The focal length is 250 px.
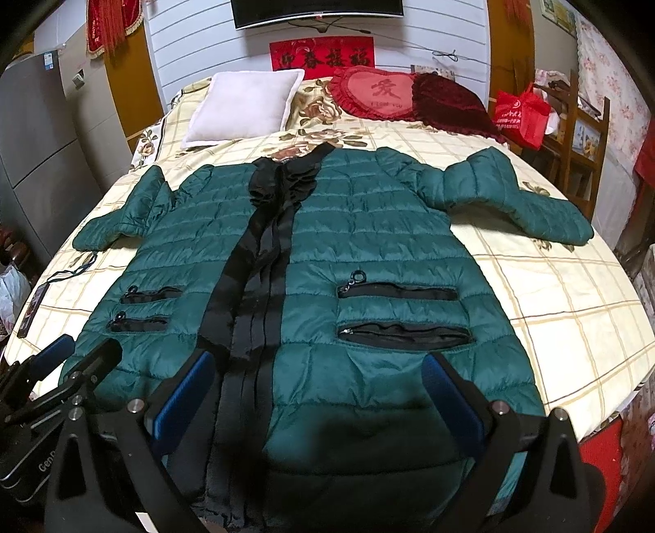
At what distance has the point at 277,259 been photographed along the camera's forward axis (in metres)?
0.254

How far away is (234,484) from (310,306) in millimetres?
150

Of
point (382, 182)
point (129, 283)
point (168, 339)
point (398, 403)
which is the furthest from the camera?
point (382, 182)

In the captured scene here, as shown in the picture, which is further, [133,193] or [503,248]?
[133,193]

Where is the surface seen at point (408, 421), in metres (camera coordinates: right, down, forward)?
(0.060, 0.091, 0.135)

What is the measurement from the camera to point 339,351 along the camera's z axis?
0.176 meters

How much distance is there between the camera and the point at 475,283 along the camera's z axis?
20.5 centimetres

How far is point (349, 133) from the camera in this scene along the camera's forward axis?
2.126ft

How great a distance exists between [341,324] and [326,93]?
1.142m

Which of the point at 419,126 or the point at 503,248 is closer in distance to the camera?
the point at 503,248

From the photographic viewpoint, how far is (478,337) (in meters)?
0.171

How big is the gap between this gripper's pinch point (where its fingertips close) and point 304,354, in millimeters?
49

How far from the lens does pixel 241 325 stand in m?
0.204

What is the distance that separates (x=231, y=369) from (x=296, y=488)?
0.102m

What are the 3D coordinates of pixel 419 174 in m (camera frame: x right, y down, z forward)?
(0.151, -0.155, 0.320)

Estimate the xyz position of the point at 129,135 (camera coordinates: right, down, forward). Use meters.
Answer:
(-1.134, -0.880, 1.013)

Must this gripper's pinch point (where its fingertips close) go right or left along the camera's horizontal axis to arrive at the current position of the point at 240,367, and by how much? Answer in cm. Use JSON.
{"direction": "left", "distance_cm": 5.8}

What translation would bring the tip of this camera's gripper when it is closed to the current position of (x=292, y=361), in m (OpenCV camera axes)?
(-0.018, 0.021, 0.041)

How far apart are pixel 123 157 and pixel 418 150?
68.16 inches

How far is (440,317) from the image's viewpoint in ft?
0.620

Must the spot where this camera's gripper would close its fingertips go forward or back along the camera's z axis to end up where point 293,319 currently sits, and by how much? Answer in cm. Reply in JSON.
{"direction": "forward", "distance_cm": 6.8}

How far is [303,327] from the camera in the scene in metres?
0.192

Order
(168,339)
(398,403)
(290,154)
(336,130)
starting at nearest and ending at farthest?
(398,403) < (168,339) < (290,154) < (336,130)

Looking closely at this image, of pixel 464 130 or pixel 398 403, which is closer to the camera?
pixel 398 403

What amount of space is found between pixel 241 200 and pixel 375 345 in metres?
0.296

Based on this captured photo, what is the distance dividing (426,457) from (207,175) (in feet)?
1.785

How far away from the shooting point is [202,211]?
0.353 m
